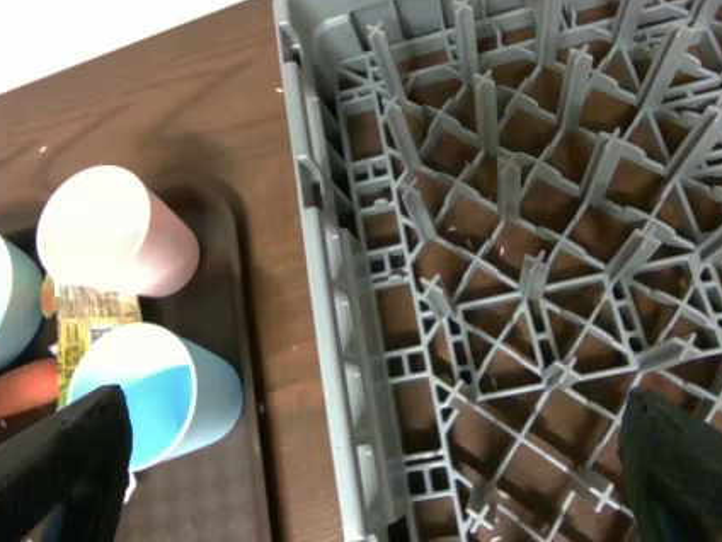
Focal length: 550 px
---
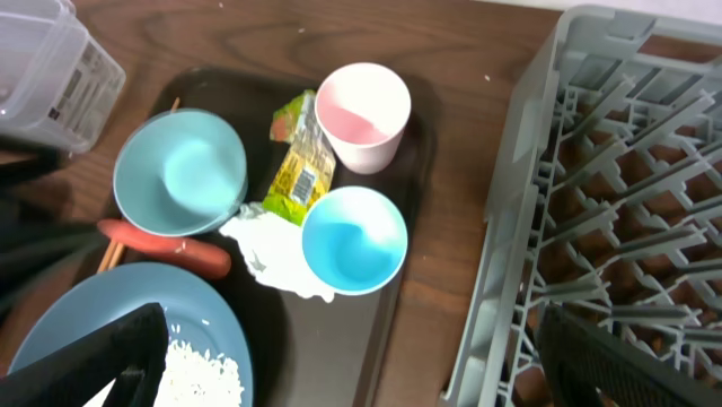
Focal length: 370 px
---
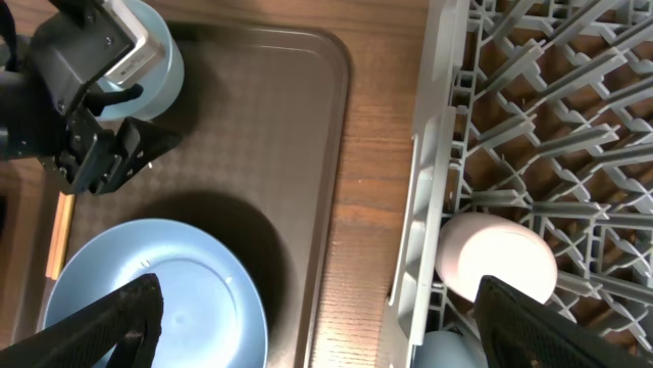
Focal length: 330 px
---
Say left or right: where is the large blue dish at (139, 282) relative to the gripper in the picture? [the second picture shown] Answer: Left.
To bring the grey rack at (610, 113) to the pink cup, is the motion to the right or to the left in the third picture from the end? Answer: Left.
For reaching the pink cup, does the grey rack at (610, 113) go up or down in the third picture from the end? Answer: Down.
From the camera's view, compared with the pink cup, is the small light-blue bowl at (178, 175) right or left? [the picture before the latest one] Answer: Left.
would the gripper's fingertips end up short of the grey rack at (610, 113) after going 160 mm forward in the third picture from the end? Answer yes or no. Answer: Yes.
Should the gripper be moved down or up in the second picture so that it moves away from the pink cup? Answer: Down.
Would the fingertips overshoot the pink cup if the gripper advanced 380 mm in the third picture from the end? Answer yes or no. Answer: Yes.
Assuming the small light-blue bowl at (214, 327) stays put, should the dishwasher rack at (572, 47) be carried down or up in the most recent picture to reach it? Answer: Down.
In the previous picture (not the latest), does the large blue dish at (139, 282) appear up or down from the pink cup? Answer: Down.
